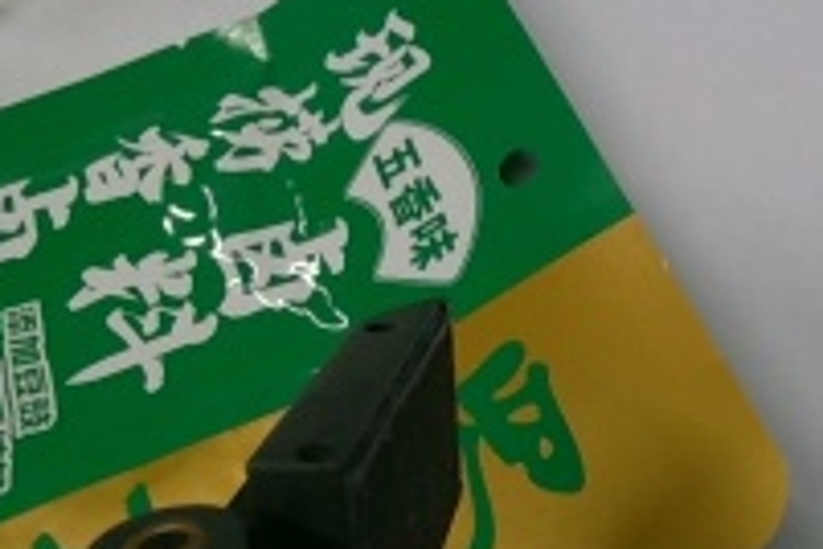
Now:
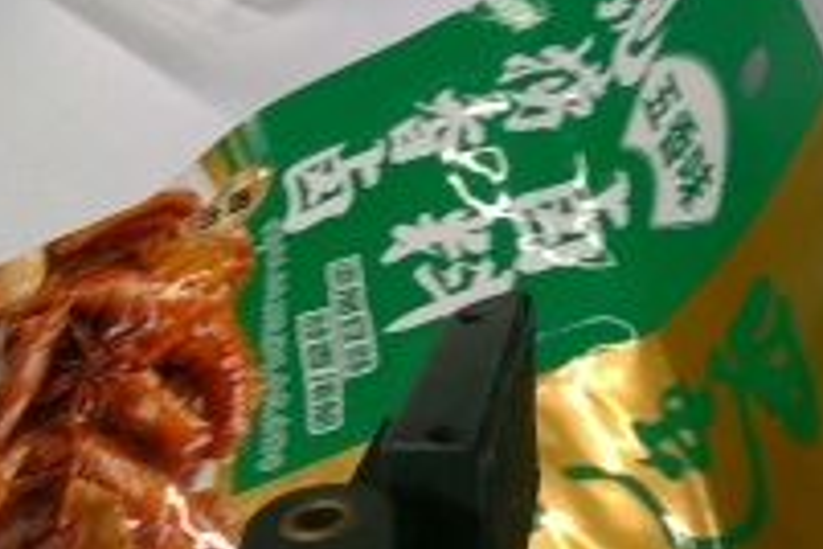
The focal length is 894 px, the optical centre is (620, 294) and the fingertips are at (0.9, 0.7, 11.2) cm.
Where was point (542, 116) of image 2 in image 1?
[256, 157]
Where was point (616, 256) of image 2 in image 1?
[335, 304]
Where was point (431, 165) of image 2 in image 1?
[132, 206]
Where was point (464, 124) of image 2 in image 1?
[171, 164]
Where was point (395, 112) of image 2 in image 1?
[93, 148]
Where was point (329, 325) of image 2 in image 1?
[0, 378]
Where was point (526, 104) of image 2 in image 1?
[238, 145]
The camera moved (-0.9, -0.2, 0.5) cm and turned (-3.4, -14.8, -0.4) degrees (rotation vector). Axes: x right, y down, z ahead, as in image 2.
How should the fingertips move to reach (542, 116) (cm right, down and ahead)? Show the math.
Match in image 1: (256, 157)
Lens distortion: small
With the camera's turn undone = (256, 157) rotated by (3.4, 14.8, 0.4) degrees = (503, 111)
Shift in x = 503 - 542 = -39 px
Pixels from centre = 503 - 620 = -117 px
Depth = (focal length · move right - pixels from centre · move ahead) / shift = (894 · (-0.9) - (-117) · 0.5) / (-39) = (-804.6 - (-58.5)) / (-39) = -746.1 / (-39) = 19.1 cm
Right of the camera = (x - centre x) · depth / focal length = (542 - 620) · 19.1 / 894 = -1.7 cm
Down from the camera = (y - centre y) · depth / focal length = (116 - 294) · 19.1 / 894 = -3.8 cm
Offset = (right, down, depth) - fingertips = (-1.7, -3.8, 19.1) - (0.9, 0.7, 11.2) = (-2.6, -4.5, 7.9) cm
If I closed now, would that point be between the fingertips? no
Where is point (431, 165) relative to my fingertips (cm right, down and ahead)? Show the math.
Match in image 1: (132, 206)
Lens distortion: small, but the shift is too small to rely on once the turn is undone
Estimated depth ≈ 18.5 cm
Right of the camera = (x - centre x) · depth / focal length = (431 - 620) · 18.5 / 894 = -3.9 cm
Down from the camera = (y - centre y) · depth / focal length = (165 - 294) · 18.5 / 894 = -2.7 cm
Offset = (right, down, depth) - fingertips = (-3.9, -2.7, 18.5) - (0.9, 0.7, 11.2) = (-4.8, -3.4, 7.3) cm
If I closed now, would that point be between the fingertips? no
